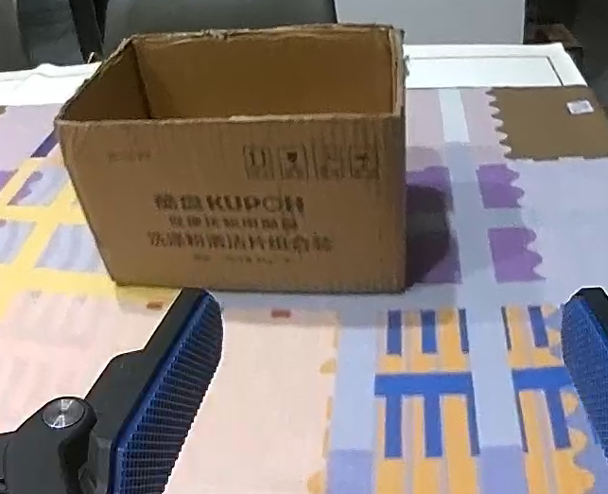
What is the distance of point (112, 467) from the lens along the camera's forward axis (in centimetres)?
7.7

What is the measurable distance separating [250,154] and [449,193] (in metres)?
0.22

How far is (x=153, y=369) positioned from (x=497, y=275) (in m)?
0.36

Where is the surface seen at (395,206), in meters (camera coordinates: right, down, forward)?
(0.057, -0.025, 0.358)

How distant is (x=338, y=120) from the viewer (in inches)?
12.60

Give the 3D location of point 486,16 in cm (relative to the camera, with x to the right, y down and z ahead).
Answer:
(47.9, -60.4, 140.6)

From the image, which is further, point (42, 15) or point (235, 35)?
point (42, 15)

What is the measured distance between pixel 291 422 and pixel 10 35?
0.93 meters

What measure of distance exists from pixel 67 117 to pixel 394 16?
4.136 ft

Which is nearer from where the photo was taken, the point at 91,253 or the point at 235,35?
the point at 235,35

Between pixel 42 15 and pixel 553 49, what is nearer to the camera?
pixel 553 49

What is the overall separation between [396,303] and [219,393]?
138mm

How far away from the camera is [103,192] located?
385 mm

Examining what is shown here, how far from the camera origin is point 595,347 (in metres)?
0.10

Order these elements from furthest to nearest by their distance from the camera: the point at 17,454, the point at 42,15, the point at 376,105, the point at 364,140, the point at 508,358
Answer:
the point at 42,15, the point at 376,105, the point at 508,358, the point at 364,140, the point at 17,454

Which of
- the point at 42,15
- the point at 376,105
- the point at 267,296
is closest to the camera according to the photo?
the point at 267,296

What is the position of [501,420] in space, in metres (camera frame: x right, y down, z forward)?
(0.113, 0.107, 0.325)

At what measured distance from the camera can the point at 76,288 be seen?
45.9 centimetres

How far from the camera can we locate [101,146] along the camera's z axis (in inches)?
14.13

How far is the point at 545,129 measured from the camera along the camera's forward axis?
0.55 m

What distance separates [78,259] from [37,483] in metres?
0.44

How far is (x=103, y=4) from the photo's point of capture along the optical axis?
5.686ft

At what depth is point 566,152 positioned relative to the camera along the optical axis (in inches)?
20.43
